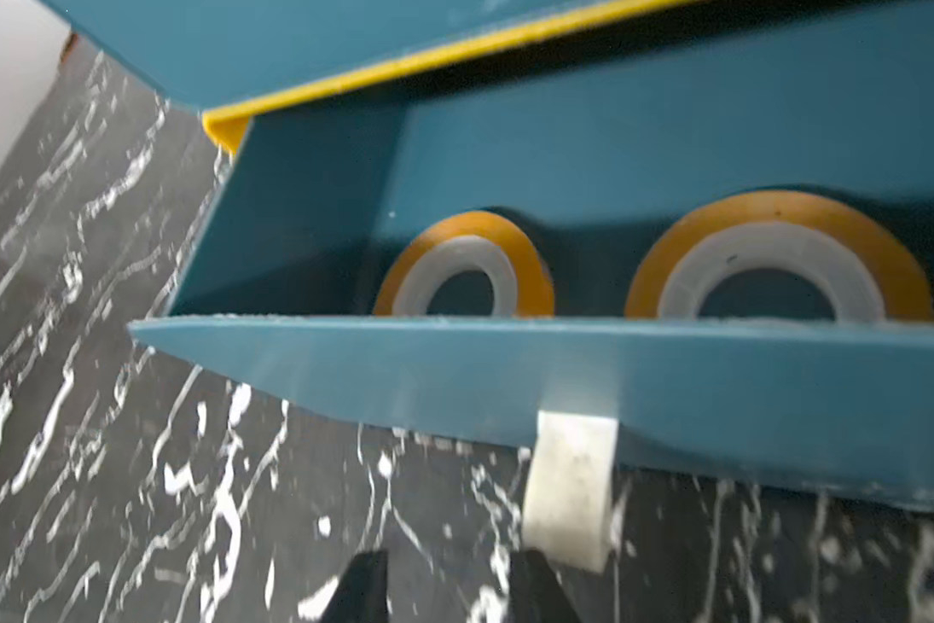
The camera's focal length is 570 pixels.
How much lateral travel brings the tool tip in line with the orange tape roll at pixel [476, 240]?
0.6 cm right
How far into the scene is the orange tape roll at pixel [476, 240], counting from the camera?
roughly 16.4 cm
